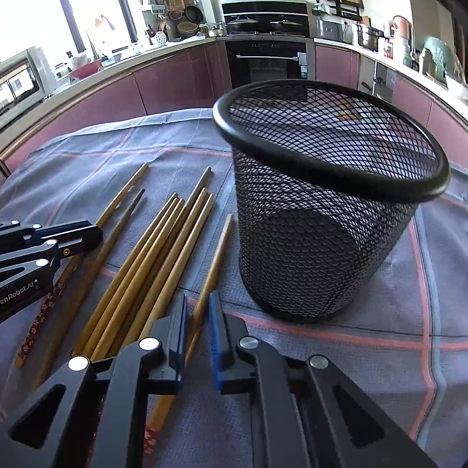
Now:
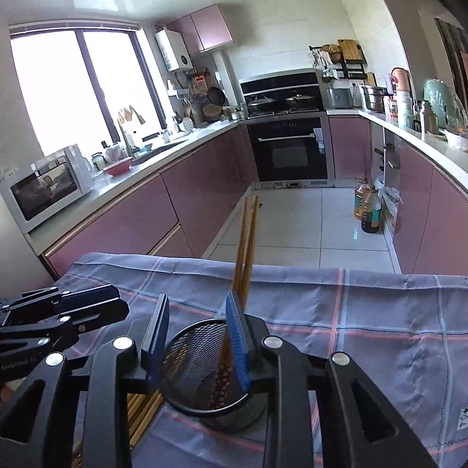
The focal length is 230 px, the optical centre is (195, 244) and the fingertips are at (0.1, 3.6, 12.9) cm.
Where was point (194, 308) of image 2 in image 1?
[204, 150]
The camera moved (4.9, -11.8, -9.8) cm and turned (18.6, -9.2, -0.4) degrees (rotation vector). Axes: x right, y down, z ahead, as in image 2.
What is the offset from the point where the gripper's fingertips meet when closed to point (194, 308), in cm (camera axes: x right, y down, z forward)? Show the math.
Same point in image 1: (204, 150)
Lens distortion: too large to triangulate
Depth ≈ 33.8 cm
Right of the camera ≈ -0.2 cm
Down from the camera ≈ 9.7 cm
From the fingertips = (right, down, depth) - fingertips = (-0.2, 9.7, 33.8) - (0.1, 3.6, 12.9) = (-0.3, 6.1, 20.9) cm
Is that point where the fingertips would close? no
